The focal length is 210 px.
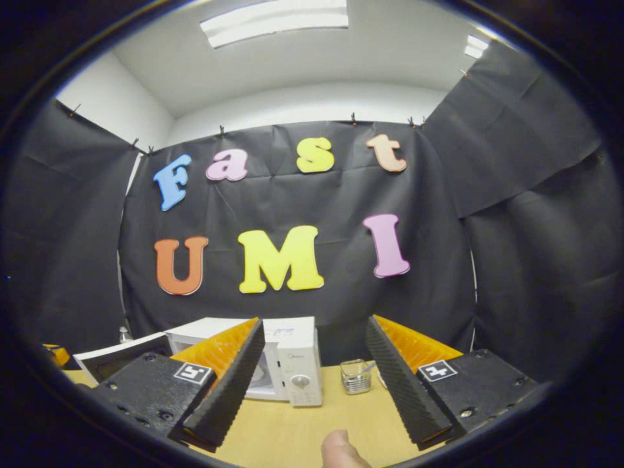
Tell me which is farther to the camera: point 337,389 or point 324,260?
point 324,260

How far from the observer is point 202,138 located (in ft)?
3.414

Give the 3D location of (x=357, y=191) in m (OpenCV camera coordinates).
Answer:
(0.213, -0.228, 0.956)

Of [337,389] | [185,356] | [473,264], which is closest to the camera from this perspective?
[185,356]

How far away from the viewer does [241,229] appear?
0.917 metres

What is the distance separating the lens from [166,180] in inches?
38.01

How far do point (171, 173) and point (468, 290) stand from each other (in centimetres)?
178.6

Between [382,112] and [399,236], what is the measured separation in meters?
1.258

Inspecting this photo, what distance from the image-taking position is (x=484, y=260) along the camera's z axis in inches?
29.62

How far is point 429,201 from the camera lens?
3.111 ft

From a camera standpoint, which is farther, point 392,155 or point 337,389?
point 392,155

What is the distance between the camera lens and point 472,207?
81.7 cm

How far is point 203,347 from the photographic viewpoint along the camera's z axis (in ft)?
0.303

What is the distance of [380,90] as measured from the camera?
1503 mm

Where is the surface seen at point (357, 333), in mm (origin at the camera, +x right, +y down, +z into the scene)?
(197, 482, 795)

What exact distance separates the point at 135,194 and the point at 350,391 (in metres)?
1.527

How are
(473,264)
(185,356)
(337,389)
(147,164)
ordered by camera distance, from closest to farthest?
1. (185,356)
2. (337,389)
3. (473,264)
4. (147,164)

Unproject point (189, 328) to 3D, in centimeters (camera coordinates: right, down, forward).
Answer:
(-39.7, 34.7, 53.0)

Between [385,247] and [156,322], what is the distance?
1.224 meters

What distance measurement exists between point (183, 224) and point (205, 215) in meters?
0.138

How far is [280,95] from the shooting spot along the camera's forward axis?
1568mm

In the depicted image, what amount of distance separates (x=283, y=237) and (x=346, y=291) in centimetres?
37.7

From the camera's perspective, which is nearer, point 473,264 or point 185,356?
point 185,356
